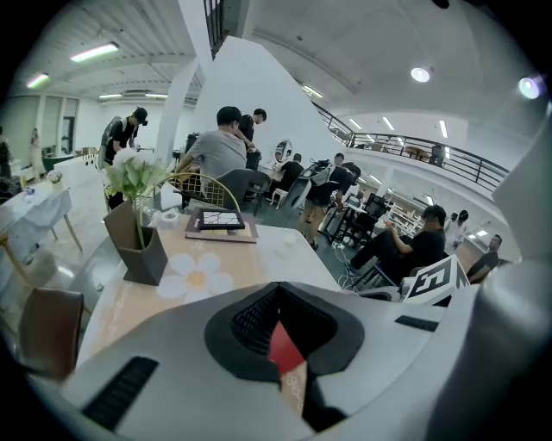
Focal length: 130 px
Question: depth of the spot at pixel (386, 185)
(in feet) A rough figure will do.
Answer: 12

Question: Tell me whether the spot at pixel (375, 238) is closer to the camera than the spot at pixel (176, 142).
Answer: Yes.

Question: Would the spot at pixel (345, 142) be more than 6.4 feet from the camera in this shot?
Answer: Yes.

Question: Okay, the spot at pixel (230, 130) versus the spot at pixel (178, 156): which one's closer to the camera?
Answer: spot at pixel (230, 130)

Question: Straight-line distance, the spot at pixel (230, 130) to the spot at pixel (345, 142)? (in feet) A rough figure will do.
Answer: 18

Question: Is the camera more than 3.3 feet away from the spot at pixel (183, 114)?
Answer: Yes.

